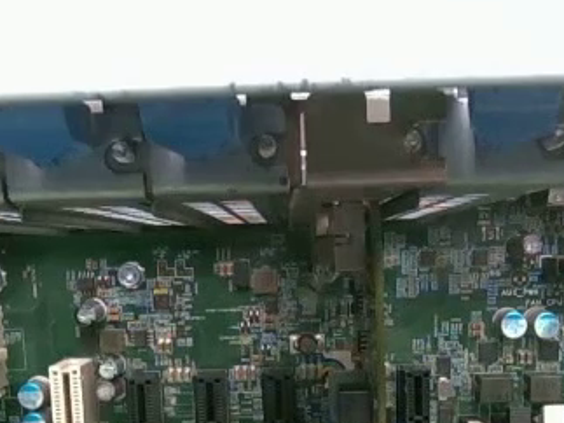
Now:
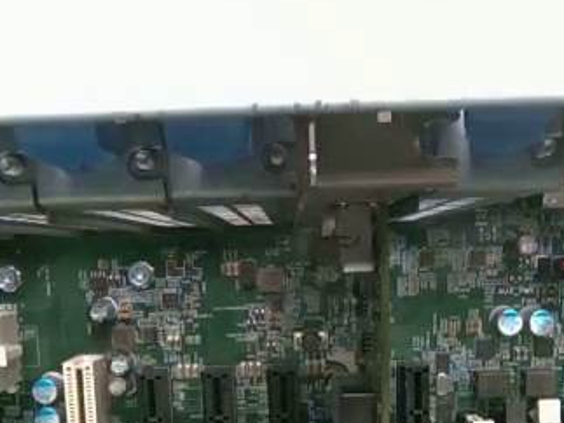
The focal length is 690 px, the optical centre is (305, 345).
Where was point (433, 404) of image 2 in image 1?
[434, 409]
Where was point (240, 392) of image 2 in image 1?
[233, 397]
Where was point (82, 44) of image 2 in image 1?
[36, 15]
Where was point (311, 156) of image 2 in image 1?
[302, 152]
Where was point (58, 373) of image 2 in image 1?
[44, 377]
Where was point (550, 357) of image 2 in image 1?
[556, 361]
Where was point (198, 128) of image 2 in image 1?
[178, 116]
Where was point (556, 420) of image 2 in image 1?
out of view
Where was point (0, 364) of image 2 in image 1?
out of view
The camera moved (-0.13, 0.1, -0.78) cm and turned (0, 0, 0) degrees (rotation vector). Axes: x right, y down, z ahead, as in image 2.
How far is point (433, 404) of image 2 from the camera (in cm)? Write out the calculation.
Same point in image 1: (434, 409)
Lens distortion: small
Without the rotation = (434, 409) rotated by (0, 0, 0) degrees = (434, 409)
Parallax in y = 409 - 404 = 5 px, too small to triangulate
Depth ≈ 22.1 cm
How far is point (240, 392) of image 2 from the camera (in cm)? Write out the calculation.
Same point in image 1: (233, 397)
Lens distortion: small
Without the rotation = (233, 397) rotated by (0, 0, 0) degrees = (233, 397)
Parallax in x = 233 - 240 = -7 px, too small to triangulate
Depth ≈ 22.0 cm
